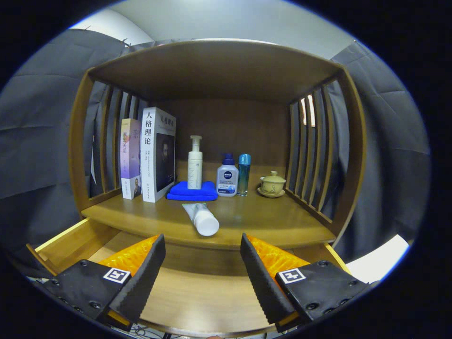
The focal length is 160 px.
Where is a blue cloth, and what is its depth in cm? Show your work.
Location: (205, 195)
Edge pixels: (168, 191), (216, 191)
Apparent span = 216 - 168 = 48 px
Real span: about 12.7 cm
Distance = focal length * real span / apparent span = 160 * 12.7 / 48 = 42.3 cm
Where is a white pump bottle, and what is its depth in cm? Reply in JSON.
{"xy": [195, 155], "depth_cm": 44.3}
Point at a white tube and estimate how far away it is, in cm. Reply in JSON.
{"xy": [205, 223], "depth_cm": 22.8}
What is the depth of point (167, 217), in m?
0.30
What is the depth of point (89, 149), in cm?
68.9
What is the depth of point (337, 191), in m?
0.74
